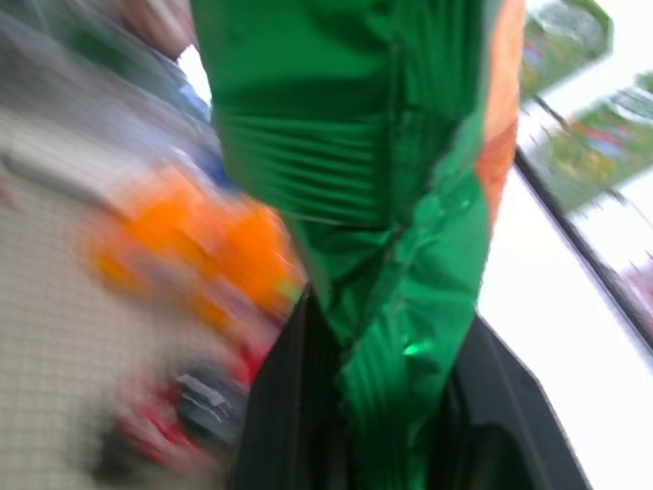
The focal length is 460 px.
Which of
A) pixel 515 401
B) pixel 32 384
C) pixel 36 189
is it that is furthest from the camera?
pixel 36 189

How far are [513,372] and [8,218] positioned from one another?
401mm

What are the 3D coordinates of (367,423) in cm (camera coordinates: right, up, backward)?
(0.6, -2.4, -6.1)

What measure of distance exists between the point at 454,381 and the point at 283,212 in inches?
1.26

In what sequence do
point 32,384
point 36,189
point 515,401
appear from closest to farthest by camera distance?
point 515,401 < point 32,384 < point 36,189

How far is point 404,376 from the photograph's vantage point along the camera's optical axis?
60 millimetres

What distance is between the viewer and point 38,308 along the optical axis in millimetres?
331

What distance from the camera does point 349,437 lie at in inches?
2.36

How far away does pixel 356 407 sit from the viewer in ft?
0.20

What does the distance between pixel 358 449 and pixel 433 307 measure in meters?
0.02

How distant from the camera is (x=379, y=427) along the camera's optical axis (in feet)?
0.20

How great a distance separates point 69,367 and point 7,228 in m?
0.12

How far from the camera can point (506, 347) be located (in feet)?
0.21

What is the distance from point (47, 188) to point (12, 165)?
0.03 meters

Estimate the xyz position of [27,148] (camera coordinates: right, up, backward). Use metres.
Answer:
(-0.268, 0.087, -0.404)

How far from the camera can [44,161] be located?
41.0 cm

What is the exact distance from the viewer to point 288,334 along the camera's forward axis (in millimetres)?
68

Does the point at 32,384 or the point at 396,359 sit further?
the point at 32,384

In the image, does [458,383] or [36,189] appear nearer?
[458,383]

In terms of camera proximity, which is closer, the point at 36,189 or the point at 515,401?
the point at 515,401

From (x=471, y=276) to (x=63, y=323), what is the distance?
35.8 centimetres

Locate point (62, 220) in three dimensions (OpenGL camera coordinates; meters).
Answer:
(-0.229, 0.021, -0.393)

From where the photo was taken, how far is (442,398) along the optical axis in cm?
6.1
